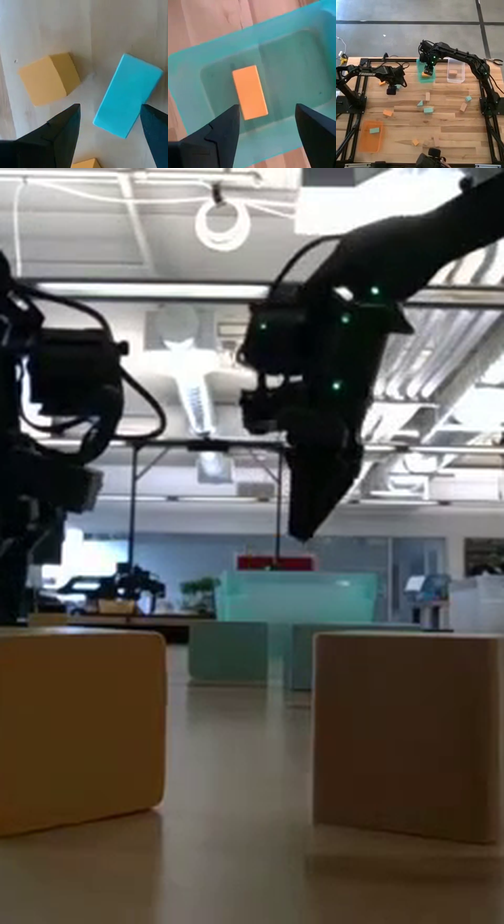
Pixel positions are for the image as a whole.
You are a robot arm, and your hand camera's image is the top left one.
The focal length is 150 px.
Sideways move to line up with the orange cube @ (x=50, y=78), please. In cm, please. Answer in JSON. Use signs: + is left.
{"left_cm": 4.3}
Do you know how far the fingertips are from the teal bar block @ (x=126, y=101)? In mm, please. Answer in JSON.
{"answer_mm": 13}
